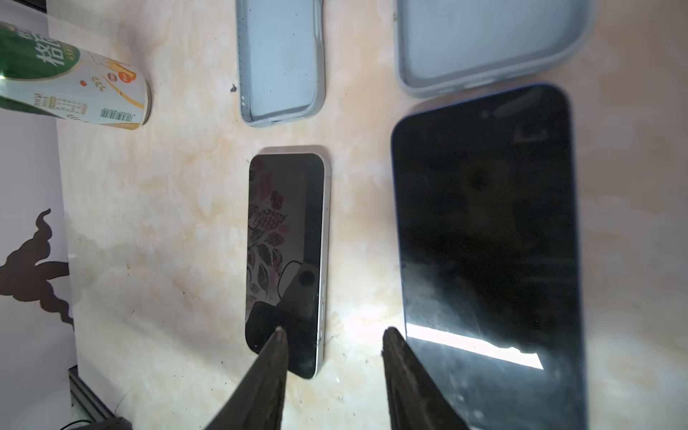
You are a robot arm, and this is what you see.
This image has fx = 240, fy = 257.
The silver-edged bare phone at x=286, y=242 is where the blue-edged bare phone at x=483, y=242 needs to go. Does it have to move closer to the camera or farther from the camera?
Farther
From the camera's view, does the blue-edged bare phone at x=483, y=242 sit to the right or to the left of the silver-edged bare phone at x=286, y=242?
Right
